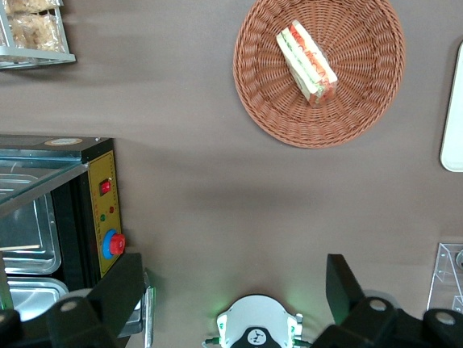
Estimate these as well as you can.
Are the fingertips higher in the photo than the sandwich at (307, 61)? no
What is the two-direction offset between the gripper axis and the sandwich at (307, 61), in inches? 3.5 inches to the right and 5.8 inches up
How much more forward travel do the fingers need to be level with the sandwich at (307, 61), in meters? 0.358 meters
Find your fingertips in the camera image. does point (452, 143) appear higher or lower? higher
